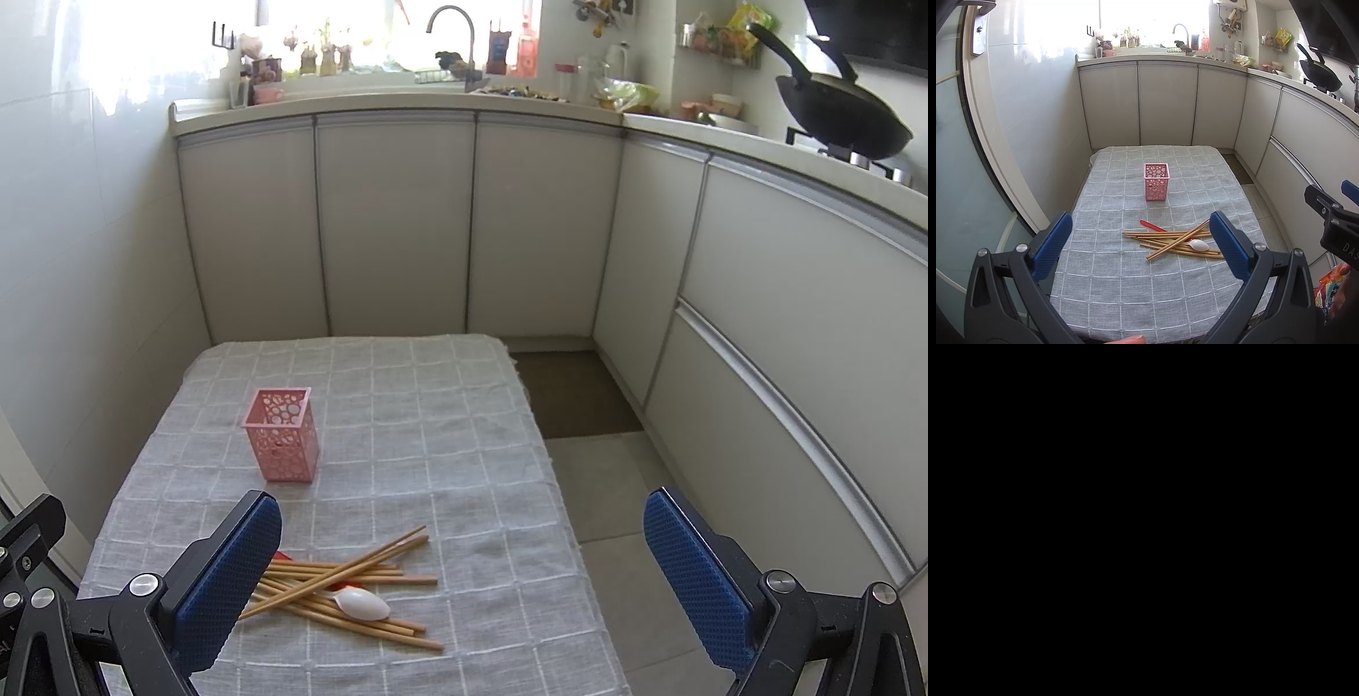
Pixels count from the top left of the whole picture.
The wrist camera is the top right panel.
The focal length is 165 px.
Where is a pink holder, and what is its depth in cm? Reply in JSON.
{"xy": [1157, 181], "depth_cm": 47.2}
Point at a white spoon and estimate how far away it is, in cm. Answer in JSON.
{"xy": [1197, 245], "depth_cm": 35.9}
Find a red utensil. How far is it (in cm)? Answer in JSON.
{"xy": [1150, 225], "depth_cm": 43.5}
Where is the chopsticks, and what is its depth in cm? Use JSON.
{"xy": [1174, 243], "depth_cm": 37.3}
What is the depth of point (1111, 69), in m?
0.89
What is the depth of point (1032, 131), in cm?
53.8
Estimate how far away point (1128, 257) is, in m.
0.36
